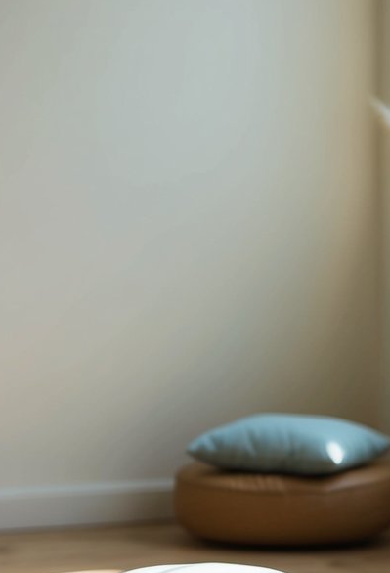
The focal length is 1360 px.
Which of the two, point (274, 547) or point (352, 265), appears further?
point (352, 265)

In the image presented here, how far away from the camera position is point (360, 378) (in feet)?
16.6

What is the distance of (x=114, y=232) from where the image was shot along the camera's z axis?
15.5ft

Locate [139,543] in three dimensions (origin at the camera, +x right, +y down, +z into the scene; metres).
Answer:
(-0.18, 0.82, 4.33)

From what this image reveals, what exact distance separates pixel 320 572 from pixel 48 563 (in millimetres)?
808

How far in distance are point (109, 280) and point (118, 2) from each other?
942 millimetres

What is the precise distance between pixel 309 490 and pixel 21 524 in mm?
1035

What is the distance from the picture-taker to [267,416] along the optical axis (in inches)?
173

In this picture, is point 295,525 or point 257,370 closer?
point 295,525

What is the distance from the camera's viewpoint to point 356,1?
503cm

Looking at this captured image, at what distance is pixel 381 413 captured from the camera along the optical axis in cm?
507

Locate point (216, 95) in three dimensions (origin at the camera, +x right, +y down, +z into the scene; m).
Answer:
(0.08, -0.67, 4.84)

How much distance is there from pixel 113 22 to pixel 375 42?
1.02 meters

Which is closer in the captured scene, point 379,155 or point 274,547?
point 274,547

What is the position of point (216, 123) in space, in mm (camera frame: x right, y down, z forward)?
(77, -574, 4845)

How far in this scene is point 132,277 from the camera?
4.73 metres

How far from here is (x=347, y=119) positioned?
16.5 feet

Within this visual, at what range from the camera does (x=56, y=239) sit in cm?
464

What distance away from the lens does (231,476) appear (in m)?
4.28

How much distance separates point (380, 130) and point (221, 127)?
63 cm

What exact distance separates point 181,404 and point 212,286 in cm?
44
